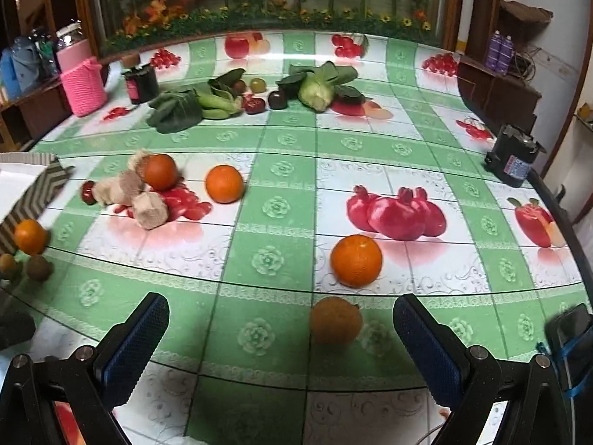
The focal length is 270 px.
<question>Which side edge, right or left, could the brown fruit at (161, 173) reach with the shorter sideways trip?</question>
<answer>Left</answer>
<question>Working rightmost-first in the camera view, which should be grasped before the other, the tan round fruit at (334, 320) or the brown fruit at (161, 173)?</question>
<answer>The tan round fruit</answer>
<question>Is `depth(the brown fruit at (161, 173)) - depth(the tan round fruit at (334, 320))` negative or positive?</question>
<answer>Positive</answer>
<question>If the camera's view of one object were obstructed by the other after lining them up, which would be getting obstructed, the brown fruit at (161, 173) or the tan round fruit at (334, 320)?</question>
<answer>The brown fruit</answer>
